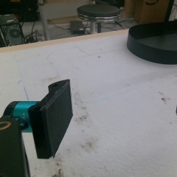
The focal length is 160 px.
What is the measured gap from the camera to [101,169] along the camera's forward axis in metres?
0.15

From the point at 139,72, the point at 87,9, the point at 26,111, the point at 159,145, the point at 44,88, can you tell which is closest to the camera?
the point at 26,111

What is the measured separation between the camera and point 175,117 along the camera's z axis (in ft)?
0.64

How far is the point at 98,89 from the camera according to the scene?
24.6 cm

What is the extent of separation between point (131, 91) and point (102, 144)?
0.10 metres

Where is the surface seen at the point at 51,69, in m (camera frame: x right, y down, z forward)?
(-0.064, -0.035, 0.295)

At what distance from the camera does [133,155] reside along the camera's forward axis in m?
0.16

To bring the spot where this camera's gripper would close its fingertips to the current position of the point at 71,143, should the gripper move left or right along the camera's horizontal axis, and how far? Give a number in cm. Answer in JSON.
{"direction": "left", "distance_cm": 4.3}

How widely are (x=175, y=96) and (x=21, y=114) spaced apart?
0.719ft

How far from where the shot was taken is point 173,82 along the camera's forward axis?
25.4cm

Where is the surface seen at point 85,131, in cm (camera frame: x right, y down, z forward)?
(-0.3, 5.0, 18.8)

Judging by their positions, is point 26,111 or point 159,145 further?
point 159,145

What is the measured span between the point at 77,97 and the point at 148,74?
0.441ft

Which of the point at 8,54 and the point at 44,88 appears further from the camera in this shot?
the point at 8,54

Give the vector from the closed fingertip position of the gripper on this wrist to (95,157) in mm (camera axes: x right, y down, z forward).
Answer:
(-18, 62, 51)

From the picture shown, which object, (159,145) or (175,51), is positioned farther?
(175,51)

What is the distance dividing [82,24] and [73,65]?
2189 millimetres

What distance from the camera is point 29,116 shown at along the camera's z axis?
0.241 ft

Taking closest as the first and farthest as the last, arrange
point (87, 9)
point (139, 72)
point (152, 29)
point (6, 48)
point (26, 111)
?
1. point (26, 111)
2. point (139, 72)
3. point (6, 48)
4. point (152, 29)
5. point (87, 9)

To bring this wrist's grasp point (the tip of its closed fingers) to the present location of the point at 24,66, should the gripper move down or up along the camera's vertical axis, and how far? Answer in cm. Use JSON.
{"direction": "up", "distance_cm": 4.6}

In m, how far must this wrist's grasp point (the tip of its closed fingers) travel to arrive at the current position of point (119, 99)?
0.12

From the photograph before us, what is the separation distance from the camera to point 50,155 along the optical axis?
7.7cm

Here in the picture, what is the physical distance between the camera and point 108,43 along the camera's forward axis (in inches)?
14.92

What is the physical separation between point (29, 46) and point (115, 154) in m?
0.30

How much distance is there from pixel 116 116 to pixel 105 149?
47mm

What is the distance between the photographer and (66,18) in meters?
2.38

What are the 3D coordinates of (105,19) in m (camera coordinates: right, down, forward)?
(0.118, -0.459, 1.057)
